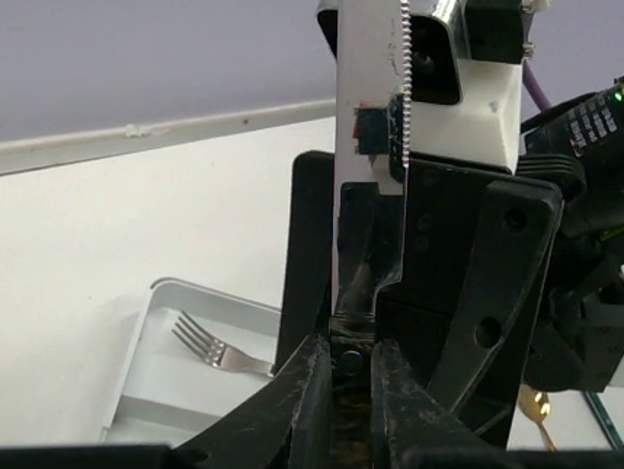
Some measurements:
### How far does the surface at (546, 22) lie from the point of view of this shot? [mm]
825mm or so.

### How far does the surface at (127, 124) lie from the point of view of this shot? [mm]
618mm or so.

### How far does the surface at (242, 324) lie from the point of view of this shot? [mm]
495mm or so.

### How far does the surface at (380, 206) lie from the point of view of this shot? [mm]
138mm or so.

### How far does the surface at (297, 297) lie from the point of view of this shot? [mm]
188mm or so.

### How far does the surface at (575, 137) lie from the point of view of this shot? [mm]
233mm or so.

